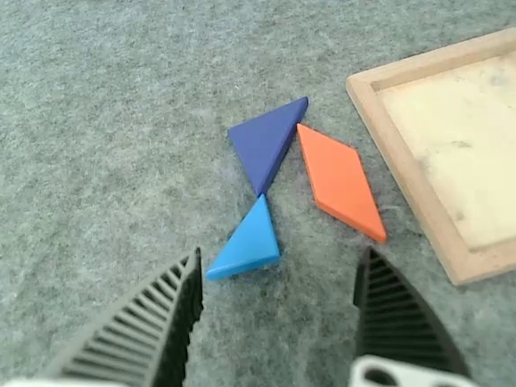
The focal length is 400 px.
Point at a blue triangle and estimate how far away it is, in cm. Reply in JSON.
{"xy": [248, 244], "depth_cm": 18.0}
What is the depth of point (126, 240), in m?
0.203
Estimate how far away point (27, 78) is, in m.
0.280
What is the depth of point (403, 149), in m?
0.200
